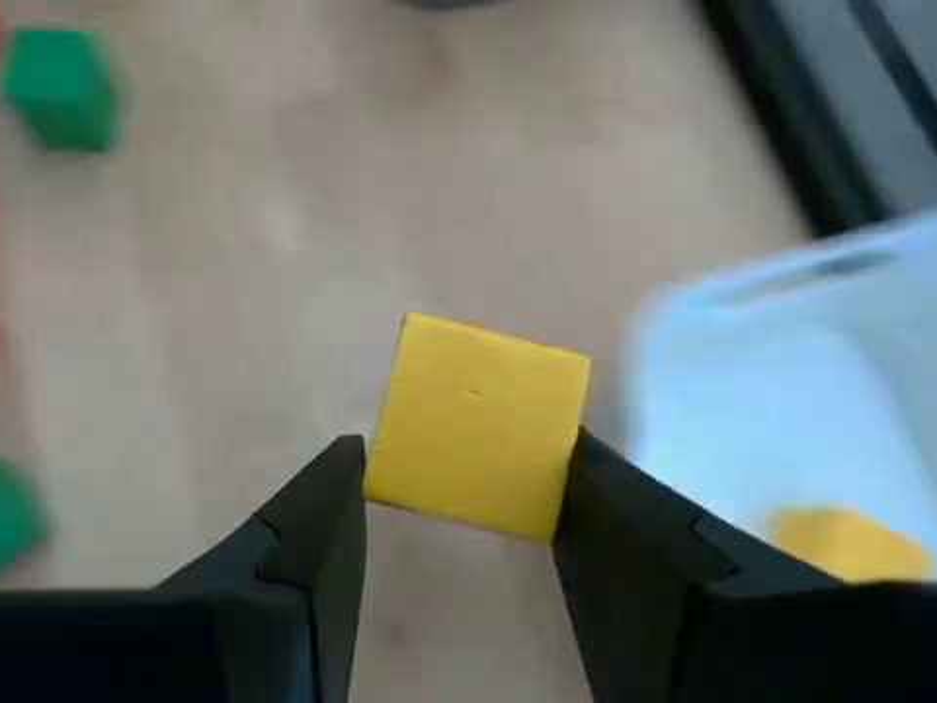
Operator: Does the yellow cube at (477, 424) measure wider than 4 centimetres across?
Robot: no
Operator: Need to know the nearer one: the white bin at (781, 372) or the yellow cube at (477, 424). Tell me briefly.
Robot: The yellow cube, it seems.
